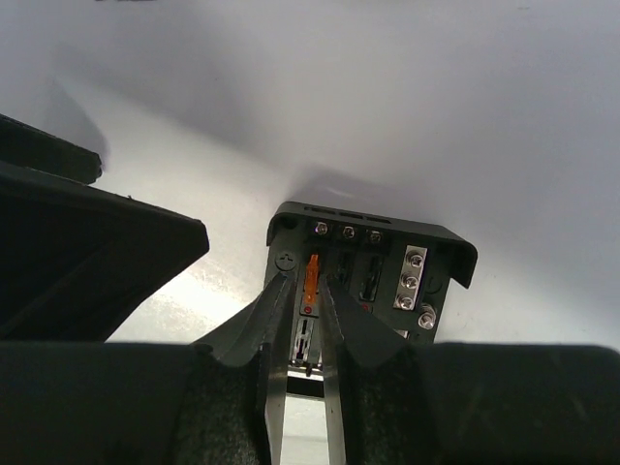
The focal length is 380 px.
Along the gripper's pointing direction, the tiny orange fuse lies ahead of the fingertips by 1.1 cm.
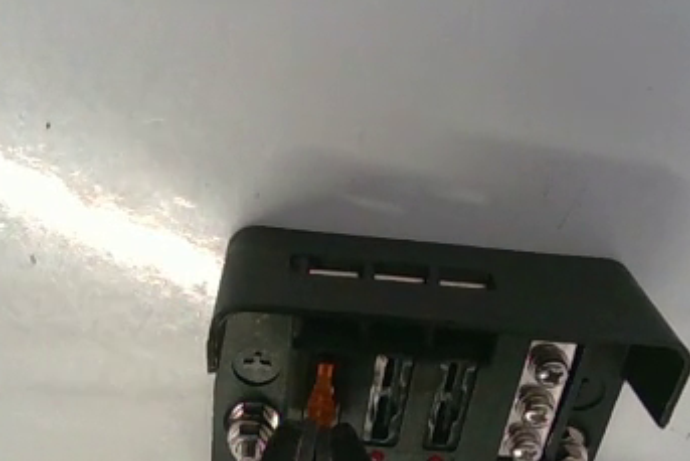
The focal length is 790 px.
Along the gripper's pointing direction, the small orange fuse lies ahead of the fingertips by 0.6 cm.
